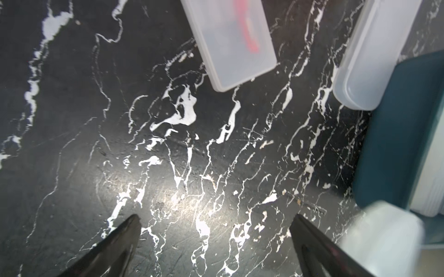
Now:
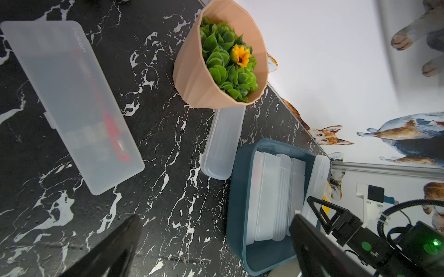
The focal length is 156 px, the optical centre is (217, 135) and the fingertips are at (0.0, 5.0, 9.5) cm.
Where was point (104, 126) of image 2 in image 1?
[232, 1]
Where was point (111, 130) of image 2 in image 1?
[239, 5]
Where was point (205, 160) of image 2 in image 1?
[346, 76]
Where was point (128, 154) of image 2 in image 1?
[258, 43]
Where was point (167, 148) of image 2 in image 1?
[294, 50]
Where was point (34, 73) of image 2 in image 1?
out of view
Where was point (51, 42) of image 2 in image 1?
out of view
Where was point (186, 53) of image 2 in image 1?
out of view
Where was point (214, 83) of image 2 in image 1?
out of view
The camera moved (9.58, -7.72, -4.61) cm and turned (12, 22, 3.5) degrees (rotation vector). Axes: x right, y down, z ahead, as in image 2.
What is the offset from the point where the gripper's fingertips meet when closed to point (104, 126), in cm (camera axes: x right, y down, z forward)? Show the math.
In image 1: (232, 1)
Lens distortion: small
With the camera's turn undone = (232, 1) rotated by (-12, -22, -3.5) degrees = (166, 47)
Disparity in y = 47 - 126 = -79 px
Pixels from centre = 47 - 135 = -88 px
Depth = (focal length · move down - pixels from centre · move ahead) / disparity = (156 · (-7.72) - (-88) · (-4.61)) / (-79) = (-1204.32 - 405.68) / (-79) = -1610 / (-79) = 20.4 cm
Right of the camera ≈ -14.7 cm
Down from the camera ≈ -1.0 cm
From the fingertips = (right, down, depth) - fingertips = (-14.7, -1.0, 20.4) - (0.0, 5.0, 9.5) = (-14.7, -6.0, 10.9) cm
Between the fingers? no
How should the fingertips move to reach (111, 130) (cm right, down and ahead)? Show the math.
In image 1: (239, 5)
Lens distortion: small
With the camera's turn undone = (239, 5) rotated by (-12, -22, -3.5) degrees = (173, 51)
Disparity in y = 51 - 130 = -79 px
Pixels from centre = 51 - 135 = -84 px
Depth = (focal length · move down - pixels from centre · move ahead) / disparity = (156 · (-7.72) - (-84) · (-4.61)) / (-79) = (-1204.32 - 387.24) / (-79) = -1591.56 / (-79) = 20.1 cm
Right of the camera ≈ -13.7 cm
Down from the camera ≈ -0.5 cm
From the fingertips = (right, down, depth) - fingertips = (-13.7, -0.5, 20.1) - (0.0, 5.0, 9.5) = (-13.7, -5.5, 10.6) cm
Between the fingers? no
